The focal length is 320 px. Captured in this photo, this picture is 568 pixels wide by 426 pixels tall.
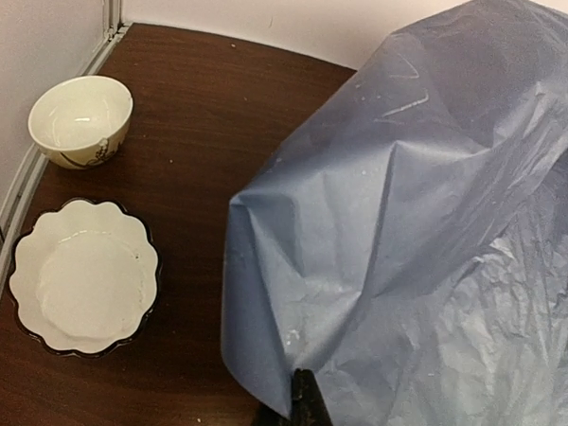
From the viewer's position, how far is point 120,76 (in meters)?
0.403

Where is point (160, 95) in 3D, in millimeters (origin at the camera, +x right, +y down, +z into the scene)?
(-174, -166, 405)

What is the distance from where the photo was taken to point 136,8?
19.51 inches

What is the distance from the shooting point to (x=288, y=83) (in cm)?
50.7

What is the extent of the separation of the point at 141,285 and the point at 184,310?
0.046m

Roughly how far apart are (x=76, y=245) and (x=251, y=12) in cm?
51.6

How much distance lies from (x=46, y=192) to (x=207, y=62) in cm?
32.4

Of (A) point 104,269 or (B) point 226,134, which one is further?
(B) point 226,134

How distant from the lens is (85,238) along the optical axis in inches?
10.42

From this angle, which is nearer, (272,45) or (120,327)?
(120,327)

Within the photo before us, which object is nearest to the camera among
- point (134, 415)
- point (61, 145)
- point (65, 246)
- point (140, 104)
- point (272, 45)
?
point (134, 415)

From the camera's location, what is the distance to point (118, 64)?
1.361ft

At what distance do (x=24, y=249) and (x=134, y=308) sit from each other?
115 millimetres

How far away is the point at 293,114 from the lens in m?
0.466

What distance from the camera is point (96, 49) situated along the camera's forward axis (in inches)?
17.43

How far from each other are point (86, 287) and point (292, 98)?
1.301 ft

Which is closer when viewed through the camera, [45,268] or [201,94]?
[45,268]

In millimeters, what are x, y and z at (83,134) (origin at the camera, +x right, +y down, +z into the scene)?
(-232, -92, 313)

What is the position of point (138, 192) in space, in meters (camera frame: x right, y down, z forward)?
(-0.157, -0.023, 0.320)

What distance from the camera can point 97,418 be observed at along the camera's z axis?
7.78 inches

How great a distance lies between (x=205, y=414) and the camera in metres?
0.231

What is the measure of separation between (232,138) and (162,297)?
22.1 cm

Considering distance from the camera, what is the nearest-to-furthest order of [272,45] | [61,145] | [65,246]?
[65,246] → [61,145] → [272,45]
